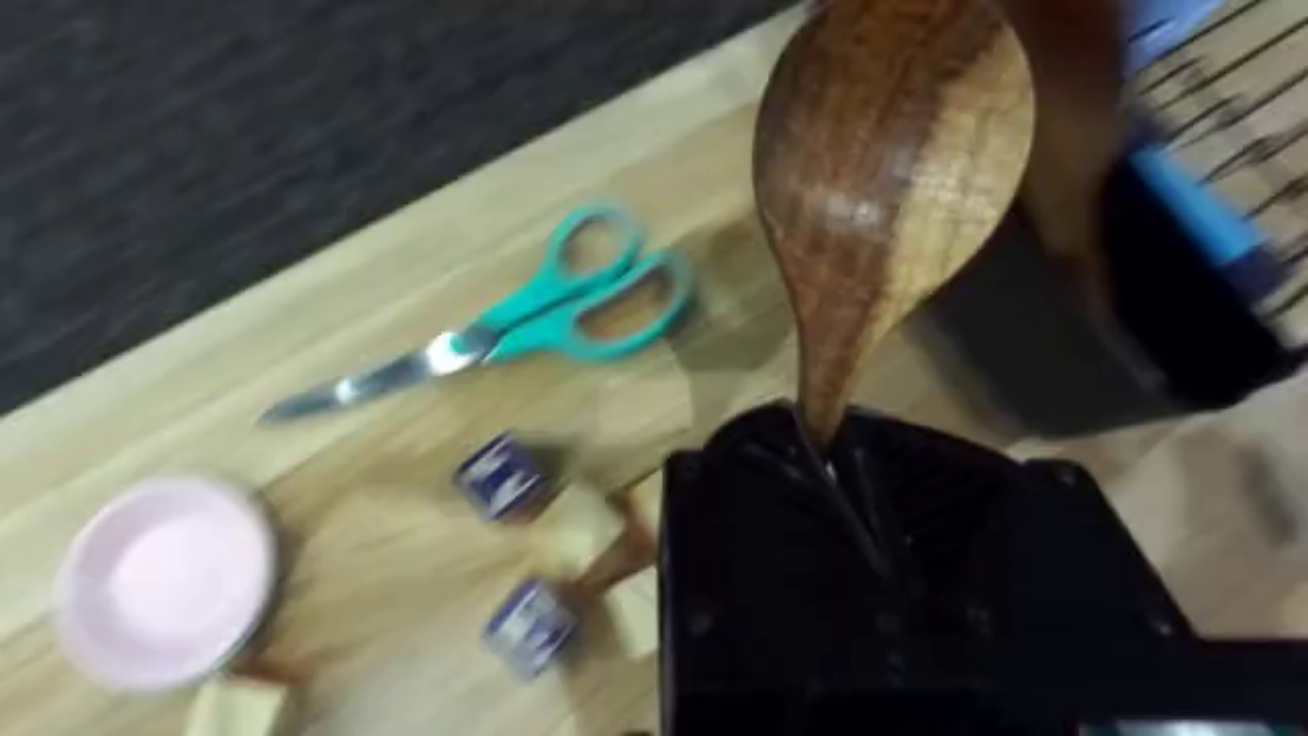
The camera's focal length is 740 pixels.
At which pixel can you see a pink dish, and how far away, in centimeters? <166, 583>, 30.9 centimetres
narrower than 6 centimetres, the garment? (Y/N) garment not found
